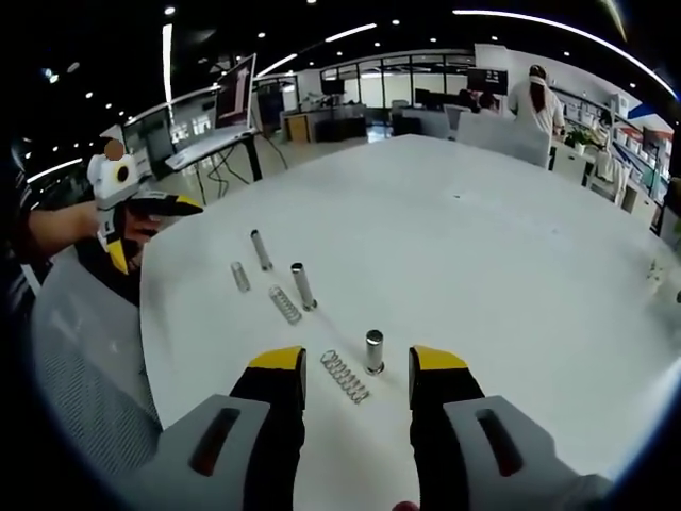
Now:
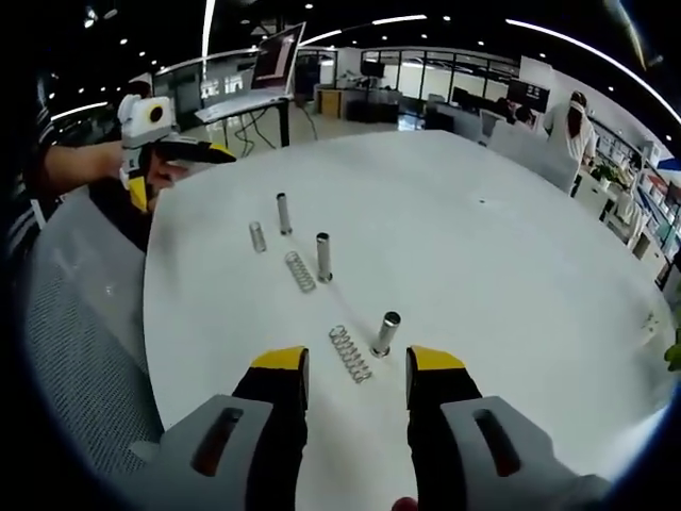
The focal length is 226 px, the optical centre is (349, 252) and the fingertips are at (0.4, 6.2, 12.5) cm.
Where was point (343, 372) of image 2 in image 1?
[341, 393]
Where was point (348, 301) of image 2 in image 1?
[335, 325]
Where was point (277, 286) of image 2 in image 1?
[265, 322]
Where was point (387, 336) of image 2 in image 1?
[376, 354]
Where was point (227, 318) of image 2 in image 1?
[222, 360]
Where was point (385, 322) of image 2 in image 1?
[368, 341]
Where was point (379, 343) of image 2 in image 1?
[370, 362]
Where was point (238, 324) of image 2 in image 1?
[234, 364]
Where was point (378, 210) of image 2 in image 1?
[353, 228]
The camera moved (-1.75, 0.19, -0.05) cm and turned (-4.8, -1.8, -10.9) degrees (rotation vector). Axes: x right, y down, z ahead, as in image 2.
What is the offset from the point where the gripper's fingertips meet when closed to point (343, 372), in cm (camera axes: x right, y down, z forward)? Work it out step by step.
In image 1: (341, 393)
Lens distortion: too large to triangulate
Depth by eye ≈ 16.5 cm
Right of the camera ≈ -0.5 cm
Down from the camera ≈ 9.8 cm
From the fingertips = (right, down, depth) - fingertips = (-0.5, 9.8, 16.5) - (0.4, 6.2, 12.5) = (-0.9, 3.6, 4.0) cm
Between the fingers? no
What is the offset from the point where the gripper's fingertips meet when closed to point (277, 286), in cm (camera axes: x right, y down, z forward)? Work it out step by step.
In image 1: (265, 322)
Lens distortion: too large to triangulate
Depth by eye ≈ 22.7 cm
Right of the camera ≈ -7.6 cm
Down from the camera ≈ 3.6 cm
From the fingertips = (right, down, depth) - fingertips = (-7.6, 3.6, 22.7) - (0.4, 6.2, 12.5) = (-8.0, -2.6, 10.2) cm
Between the fingers? no
